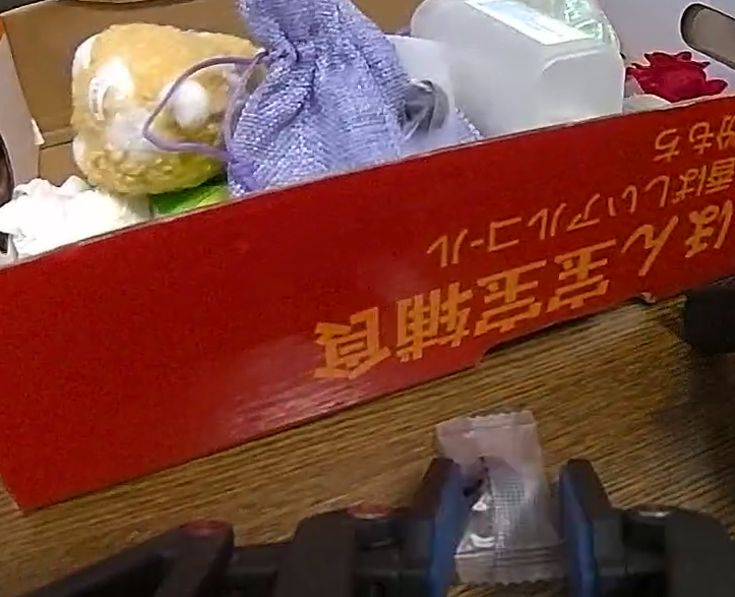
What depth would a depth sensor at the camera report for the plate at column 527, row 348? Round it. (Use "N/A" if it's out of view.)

N/A

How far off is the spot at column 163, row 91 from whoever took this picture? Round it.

roughly 8 inches

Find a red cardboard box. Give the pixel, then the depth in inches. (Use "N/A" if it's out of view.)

column 416, row 312, 7 inches

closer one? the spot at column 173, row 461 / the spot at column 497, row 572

the spot at column 497, row 572

